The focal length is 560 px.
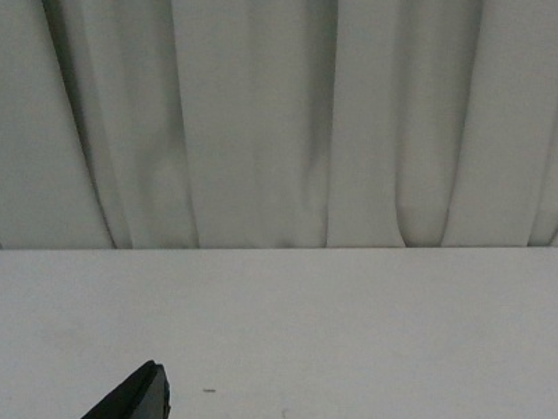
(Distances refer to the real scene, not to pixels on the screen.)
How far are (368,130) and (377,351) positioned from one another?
19.4cm

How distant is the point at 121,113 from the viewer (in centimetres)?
51.1

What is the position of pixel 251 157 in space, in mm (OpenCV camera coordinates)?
(-25, -47, 523)

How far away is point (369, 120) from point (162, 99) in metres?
0.187

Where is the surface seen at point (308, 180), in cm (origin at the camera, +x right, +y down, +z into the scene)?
(2.9, -2.8, 54.5)

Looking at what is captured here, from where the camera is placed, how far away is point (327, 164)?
532mm

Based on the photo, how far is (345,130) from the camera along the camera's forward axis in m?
0.496

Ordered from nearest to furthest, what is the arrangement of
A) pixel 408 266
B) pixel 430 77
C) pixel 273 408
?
pixel 273 408 < pixel 430 77 < pixel 408 266

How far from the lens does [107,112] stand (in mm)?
505

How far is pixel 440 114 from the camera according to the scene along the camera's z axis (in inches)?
19.76

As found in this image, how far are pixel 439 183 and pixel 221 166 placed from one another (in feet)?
0.693

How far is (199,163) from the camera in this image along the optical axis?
526 mm

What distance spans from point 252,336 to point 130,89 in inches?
9.60

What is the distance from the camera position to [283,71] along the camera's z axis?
18.94 inches

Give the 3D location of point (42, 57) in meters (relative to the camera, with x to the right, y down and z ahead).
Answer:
(-0.200, -0.128, 0.493)

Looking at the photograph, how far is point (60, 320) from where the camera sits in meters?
0.520

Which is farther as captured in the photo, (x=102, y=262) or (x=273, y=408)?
(x=102, y=262)

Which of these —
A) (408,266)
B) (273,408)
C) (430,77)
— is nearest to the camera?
(273,408)

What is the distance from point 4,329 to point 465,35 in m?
0.483

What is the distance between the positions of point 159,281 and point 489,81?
36.4 centimetres

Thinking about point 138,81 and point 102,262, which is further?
point 102,262

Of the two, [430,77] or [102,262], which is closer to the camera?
[430,77]

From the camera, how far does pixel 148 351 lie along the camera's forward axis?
47.7 centimetres
